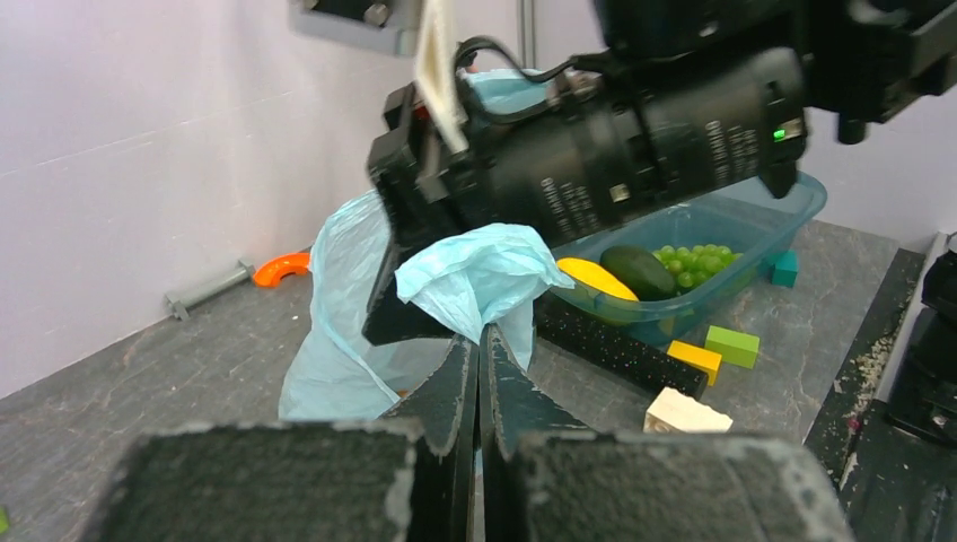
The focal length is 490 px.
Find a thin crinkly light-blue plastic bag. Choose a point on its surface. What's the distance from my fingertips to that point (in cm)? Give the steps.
Where the fingertips would meet: pixel (479, 333), depth ~ 14.9 cm
Thin crinkly light-blue plastic bag: pixel (476, 277), depth ~ 13.7 cm
Forward = object depth - fingertip depth = 13.7 - 14.9 = -1.2 cm
Right of the fingertips ~ -0.1 cm
Down from the fingertips ~ -1.7 cm
Total distance = sqrt(forward**2 + right**2 + down**2) = sqrt((-1.2)**2 + (-0.1)**2 + (-1.7)**2) = 2.1 cm
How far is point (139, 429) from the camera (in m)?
0.512
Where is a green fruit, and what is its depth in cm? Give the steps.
Pixel: (629, 262)
Opposite edges: (628, 287), (654, 257)
Size in the image = sqrt((654 - 628)**2 + (287 - 257)**2) = 40 px
Real size ~ 4.8 cm
Depth = focal length * real size / size in the image = 490 * 4.8 / 40 = 58.8 cm
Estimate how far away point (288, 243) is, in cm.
77.3
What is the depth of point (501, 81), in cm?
19.1
